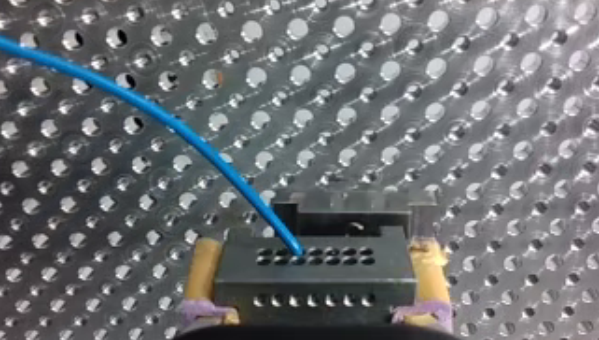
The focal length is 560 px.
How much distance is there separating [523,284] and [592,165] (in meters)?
0.069

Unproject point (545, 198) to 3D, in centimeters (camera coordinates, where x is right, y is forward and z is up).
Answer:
(11.7, 26.5, -1.4)

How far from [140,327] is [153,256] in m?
0.047

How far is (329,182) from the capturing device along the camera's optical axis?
0.884ft

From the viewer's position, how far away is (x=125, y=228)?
0.941 ft

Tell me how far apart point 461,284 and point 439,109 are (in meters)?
0.095

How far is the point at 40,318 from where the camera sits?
0.312m

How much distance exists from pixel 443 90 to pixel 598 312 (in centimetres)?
14.6

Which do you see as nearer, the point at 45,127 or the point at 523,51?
the point at 523,51

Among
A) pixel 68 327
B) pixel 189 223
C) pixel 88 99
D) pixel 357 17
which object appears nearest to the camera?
pixel 357 17

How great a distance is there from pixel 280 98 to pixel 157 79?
0.056 metres

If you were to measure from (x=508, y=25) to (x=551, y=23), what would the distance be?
0.018m

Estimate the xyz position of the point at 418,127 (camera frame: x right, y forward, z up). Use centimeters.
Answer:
(5.5, 25.6, 1.9)

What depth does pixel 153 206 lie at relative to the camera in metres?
0.282

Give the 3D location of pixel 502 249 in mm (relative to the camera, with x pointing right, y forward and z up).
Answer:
(101, 277, -39)

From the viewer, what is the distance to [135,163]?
0.898 ft

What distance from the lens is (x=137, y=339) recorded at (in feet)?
1.027

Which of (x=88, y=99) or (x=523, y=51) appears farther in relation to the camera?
(x=88, y=99)

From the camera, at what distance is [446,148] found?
259mm

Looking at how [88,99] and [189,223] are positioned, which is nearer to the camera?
[88,99]

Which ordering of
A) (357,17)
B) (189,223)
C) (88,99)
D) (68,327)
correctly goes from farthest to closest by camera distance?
(68,327) → (189,223) → (88,99) → (357,17)

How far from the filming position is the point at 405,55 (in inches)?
9.63

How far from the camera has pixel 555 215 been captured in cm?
26.8
